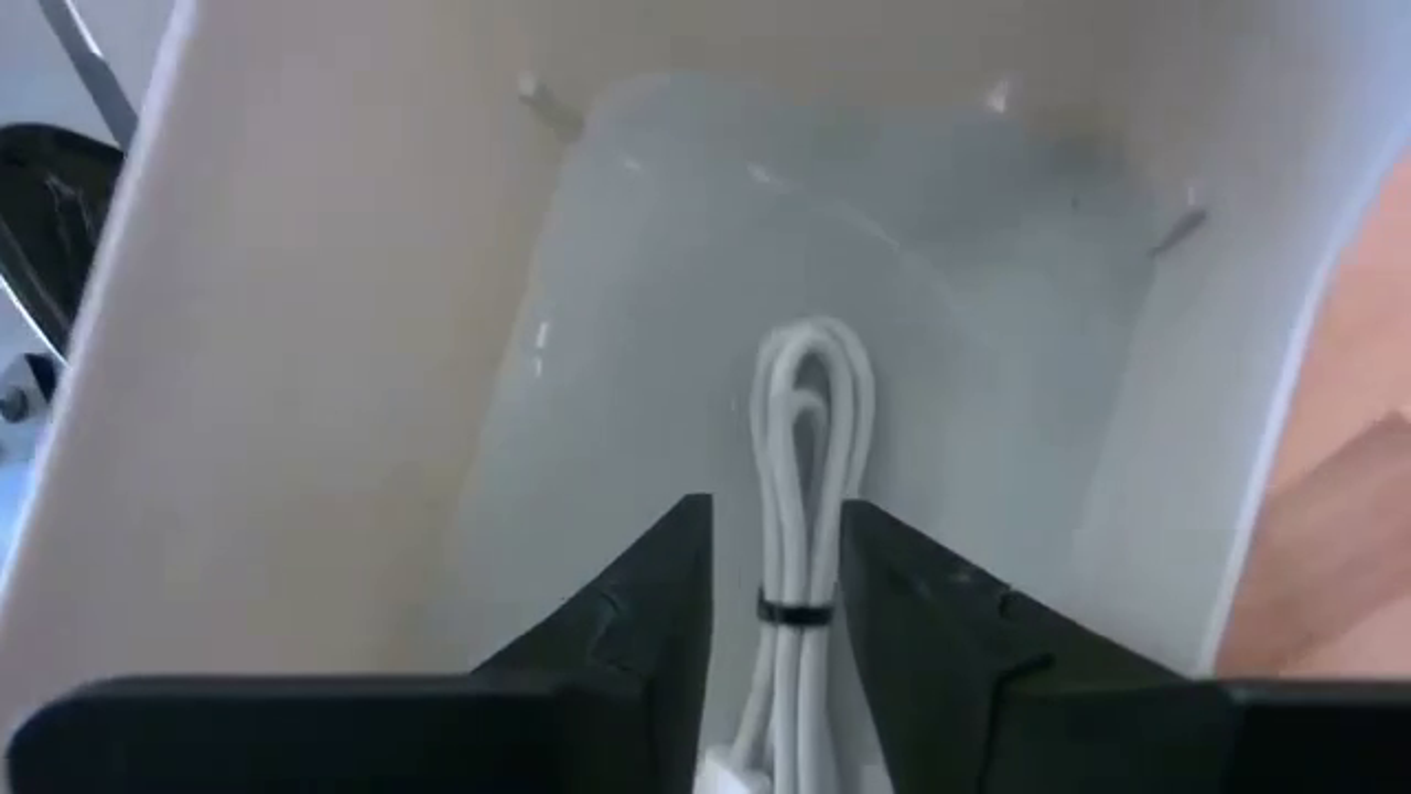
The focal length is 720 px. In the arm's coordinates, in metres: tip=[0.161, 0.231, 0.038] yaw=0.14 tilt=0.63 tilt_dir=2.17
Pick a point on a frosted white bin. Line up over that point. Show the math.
Frosted white bin: pixel (331, 331)
Spot straight below the gripper: (807, 532)
Gap right in the image ≈ -0.085 m
Gap up in the image ≈ 0.038 m
Image right, in the arm's axes = (cos(yaw), sin(yaw)) = (cos(0.14), sin(0.14)) = (0.990, 0.140)
Image up, in the arm's axes = (-sin(yaw), cos(yaw)) = (-0.140, 0.990)
Move = gap right · image right + gap up · image up = -0.085 · (0.990, 0.140) + 0.038 · (-0.140, 0.990) = (-0.089, 0.026) m
New position = tip + move = (0.161, 0.231) + (-0.089, 0.026) = (0.072, 0.257) m
Length of the move = √((-0.089)² + 0.026²) = 0.093 m
Lined up already (within 0.02 m)? 0.093 ≥ 0.02, so no
